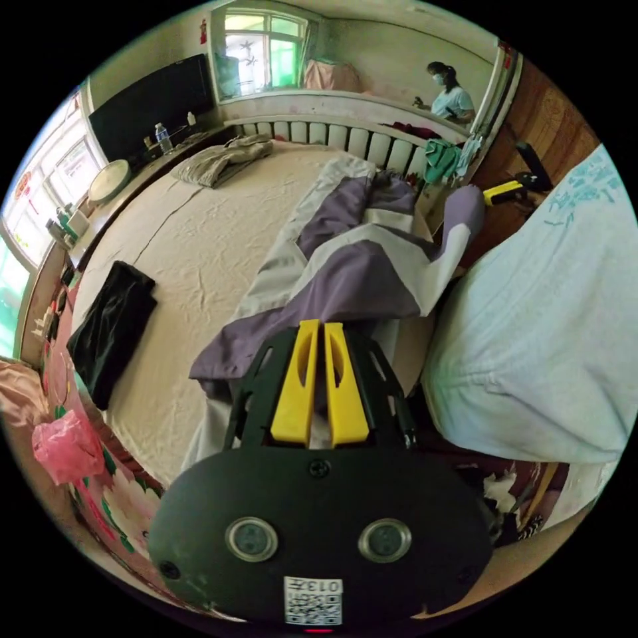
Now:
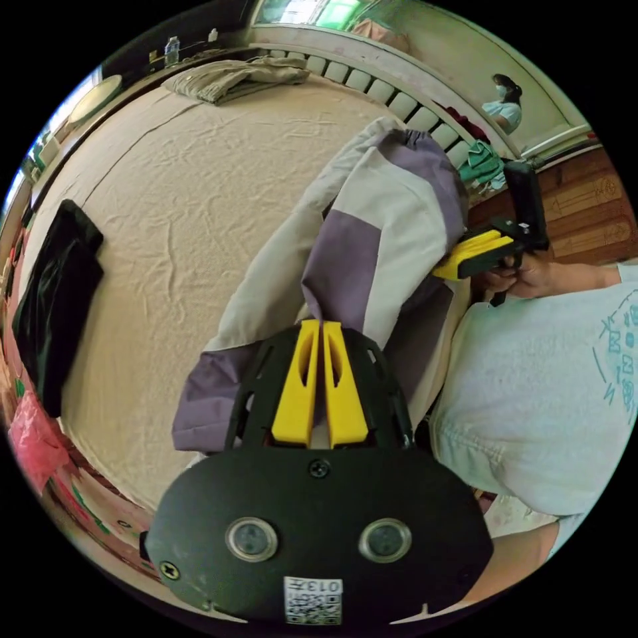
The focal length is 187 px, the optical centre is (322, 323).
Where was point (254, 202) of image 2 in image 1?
[248, 248]
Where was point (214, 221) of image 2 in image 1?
[225, 263]
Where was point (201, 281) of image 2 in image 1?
[219, 297]
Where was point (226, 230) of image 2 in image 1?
[233, 267]
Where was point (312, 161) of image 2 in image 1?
[282, 213]
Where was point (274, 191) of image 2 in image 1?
[259, 239]
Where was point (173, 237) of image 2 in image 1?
[202, 276]
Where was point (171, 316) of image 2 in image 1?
[202, 319]
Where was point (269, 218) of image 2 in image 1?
[257, 255]
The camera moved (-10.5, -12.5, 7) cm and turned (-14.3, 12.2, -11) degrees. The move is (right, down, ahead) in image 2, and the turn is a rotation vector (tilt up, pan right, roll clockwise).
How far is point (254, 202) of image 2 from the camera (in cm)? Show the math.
Same point in image 1: (248, 248)
Lens distortion: too large to triangulate
Depth by eye ≈ 22.8 cm
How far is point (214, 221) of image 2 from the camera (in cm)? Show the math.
Same point in image 1: (225, 263)
Lens distortion: too large to triangulate
Depth by eye ≈ 21.0 cm
